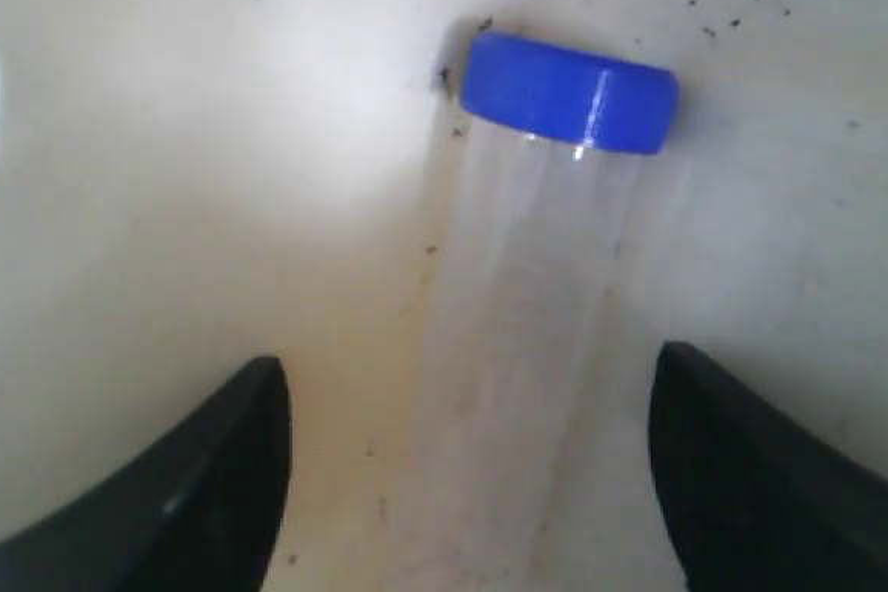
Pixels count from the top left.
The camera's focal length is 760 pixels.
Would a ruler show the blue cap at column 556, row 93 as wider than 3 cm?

nope

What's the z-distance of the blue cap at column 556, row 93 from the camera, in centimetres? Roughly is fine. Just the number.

11

